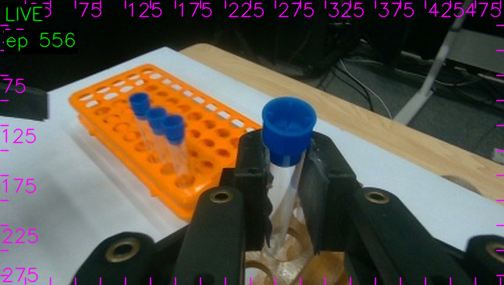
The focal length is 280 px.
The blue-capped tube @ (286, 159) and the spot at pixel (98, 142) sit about 35.0 centimeters from each other.
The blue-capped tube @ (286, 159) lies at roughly 7.6 centimeters from the camera.
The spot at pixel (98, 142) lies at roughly 35.8 centimeters from the camera.
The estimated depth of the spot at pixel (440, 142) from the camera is 39.0 centimeters.
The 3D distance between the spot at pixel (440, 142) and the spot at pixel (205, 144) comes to 33.2 centimeters.
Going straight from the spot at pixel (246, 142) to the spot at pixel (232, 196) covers 2.4 centimeters.
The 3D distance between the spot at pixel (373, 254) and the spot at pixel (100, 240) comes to 27.3 centimeters.
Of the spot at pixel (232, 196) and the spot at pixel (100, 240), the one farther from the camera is the spot at pixel (100, 240).
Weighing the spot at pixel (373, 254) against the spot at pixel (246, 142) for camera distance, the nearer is the spot at pixel (373, 254).
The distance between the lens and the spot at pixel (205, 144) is 29.3 centimeters.
